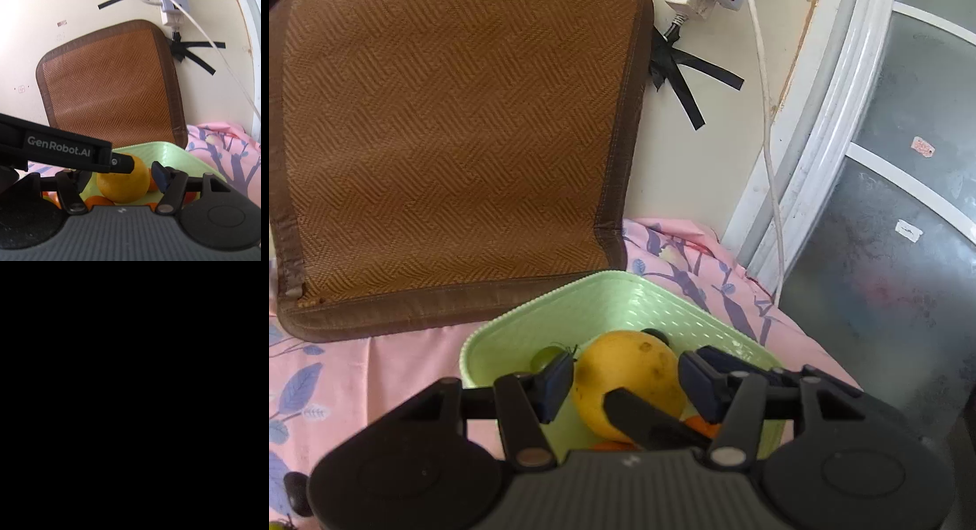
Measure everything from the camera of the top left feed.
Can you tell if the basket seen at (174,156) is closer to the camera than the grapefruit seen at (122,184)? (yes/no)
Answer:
no
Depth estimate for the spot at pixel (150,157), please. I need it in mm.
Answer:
roughly 263 millimetres
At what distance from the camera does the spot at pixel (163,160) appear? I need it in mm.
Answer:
roughly 255 millimetres
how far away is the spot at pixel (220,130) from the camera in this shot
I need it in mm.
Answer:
roughly 342 millimetres
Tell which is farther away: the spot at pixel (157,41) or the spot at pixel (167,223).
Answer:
the spot at pixel (157,41)
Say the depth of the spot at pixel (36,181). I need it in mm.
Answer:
roughly 70 millimetres
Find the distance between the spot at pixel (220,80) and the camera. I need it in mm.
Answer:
roughly 338 millimetres
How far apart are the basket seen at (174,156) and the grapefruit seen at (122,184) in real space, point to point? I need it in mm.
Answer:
roughly 119 millimetres
